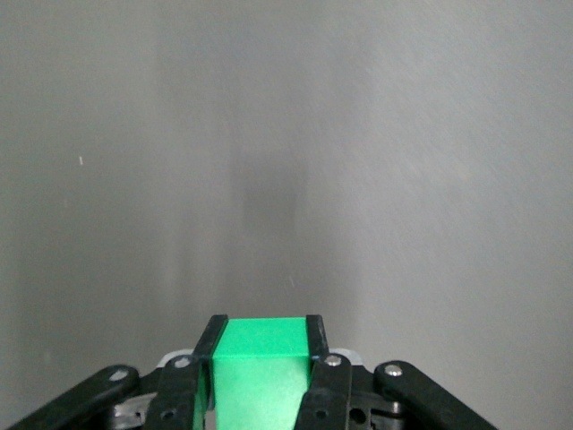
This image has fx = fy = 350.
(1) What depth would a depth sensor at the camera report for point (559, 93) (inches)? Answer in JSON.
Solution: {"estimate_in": 8.2}
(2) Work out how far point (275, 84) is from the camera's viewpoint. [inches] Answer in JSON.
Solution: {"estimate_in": 9.0}
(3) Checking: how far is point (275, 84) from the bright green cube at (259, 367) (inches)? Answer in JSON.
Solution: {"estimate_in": 7.0}
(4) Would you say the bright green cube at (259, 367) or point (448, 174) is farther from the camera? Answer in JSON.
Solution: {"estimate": "point (448, 174)"}
